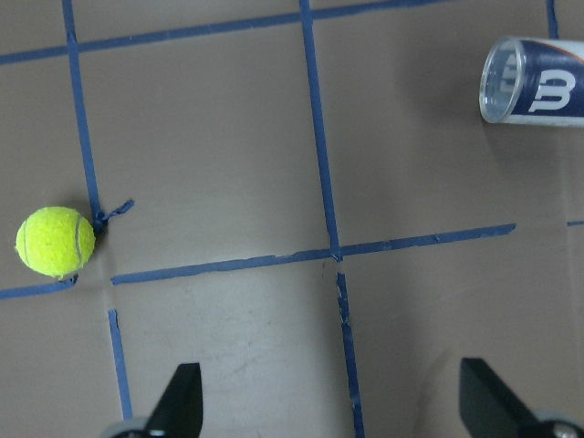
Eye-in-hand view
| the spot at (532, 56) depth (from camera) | 35.1 cm |
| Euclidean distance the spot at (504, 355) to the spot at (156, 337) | 36.2 cm |
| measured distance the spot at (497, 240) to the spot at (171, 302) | 34.3 cm |
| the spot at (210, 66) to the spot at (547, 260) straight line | 39.7 cm |
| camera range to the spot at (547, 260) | 43.2 cm |
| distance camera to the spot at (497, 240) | 43.1 cm |
